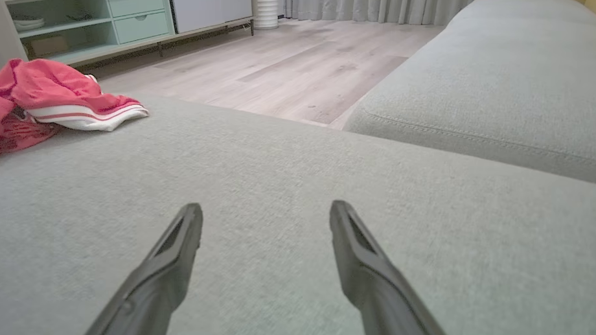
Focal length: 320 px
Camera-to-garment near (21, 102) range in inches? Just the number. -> 12.5
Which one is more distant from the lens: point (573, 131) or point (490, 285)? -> point (573, 131)
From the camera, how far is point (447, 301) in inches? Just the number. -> 6.7
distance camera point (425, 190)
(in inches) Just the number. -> 10.3
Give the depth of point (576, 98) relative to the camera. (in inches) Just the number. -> 19.5
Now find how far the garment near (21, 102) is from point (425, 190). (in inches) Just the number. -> 16.4
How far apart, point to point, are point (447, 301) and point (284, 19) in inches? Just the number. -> 163.2
